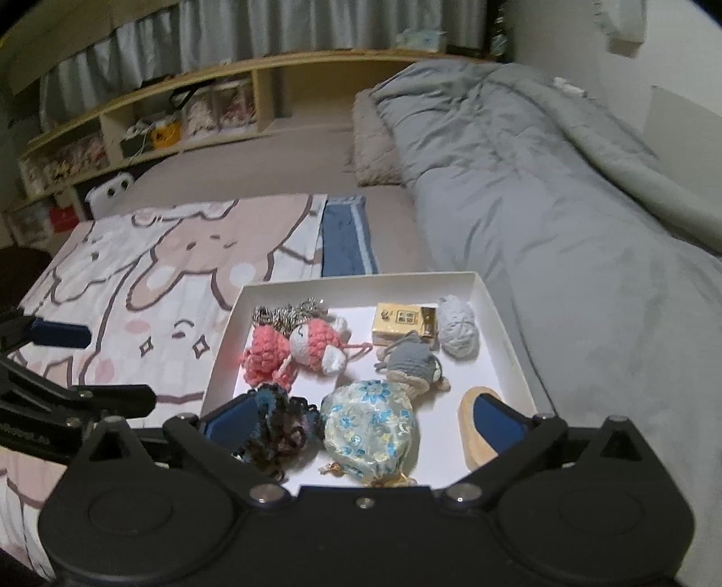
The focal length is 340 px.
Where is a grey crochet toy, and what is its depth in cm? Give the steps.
Pixel: (409, 363)
Endpoints: (389, 382), (436, 357)
Apparent size = sqrt((436 - 389)^2 + (382 - 357)^2) = 53 px
Physical size ≈ 5.3 cm
Depth = focal length * physical size / apparent size = 340 * 5.3 / 53 = 34.0 cm
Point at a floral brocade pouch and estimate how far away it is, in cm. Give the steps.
Pixel: (369, 422)
Endpoints: (324, 433), (413, 433)
Apparent size = 413 - 324 = 89 px
Physical size ≈ 8.0 cm
Depth = focal length * physical size / apparent size = 340 * 8.0 / 89 = 30.6 cm
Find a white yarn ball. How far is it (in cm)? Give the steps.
Pixel: (455, 314)
Endpoints: (438, 328), (475, 325)
Apparent size = sqrt((475 - 438)^2 + (328 - 325)^2) = 37 px
Physical size ≈ 4.4 cm
Depth = focal length * physical size / apparent size = 340 * 4.4 / 37 = 40.4 cm
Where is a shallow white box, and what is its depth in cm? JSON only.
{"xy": [434, 461], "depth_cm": 29.7}
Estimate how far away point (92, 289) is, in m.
0.491
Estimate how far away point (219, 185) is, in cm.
79.8
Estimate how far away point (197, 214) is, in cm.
66.2
